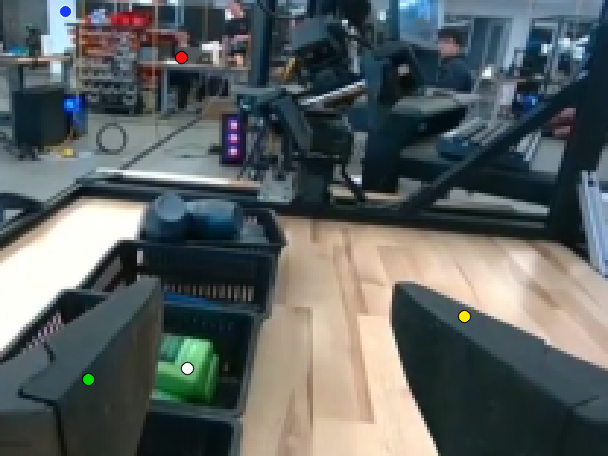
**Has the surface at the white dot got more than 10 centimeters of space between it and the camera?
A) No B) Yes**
B

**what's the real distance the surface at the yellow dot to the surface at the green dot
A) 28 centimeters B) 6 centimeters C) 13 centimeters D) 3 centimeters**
B

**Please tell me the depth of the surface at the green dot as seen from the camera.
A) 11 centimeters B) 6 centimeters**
B

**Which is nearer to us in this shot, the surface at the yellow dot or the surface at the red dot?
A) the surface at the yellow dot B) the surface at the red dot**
A

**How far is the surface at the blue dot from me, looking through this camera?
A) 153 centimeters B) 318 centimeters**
B

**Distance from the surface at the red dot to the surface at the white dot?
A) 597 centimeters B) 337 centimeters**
B

